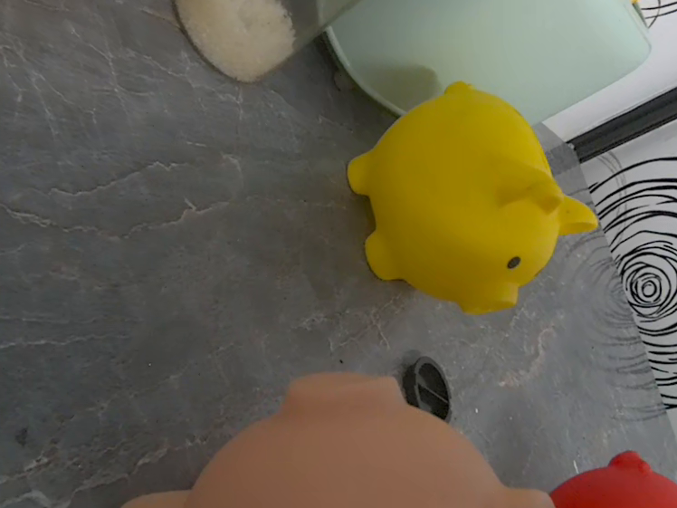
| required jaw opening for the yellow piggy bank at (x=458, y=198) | 11.2 centimeters |
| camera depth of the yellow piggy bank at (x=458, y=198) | 31.2 centimeters |
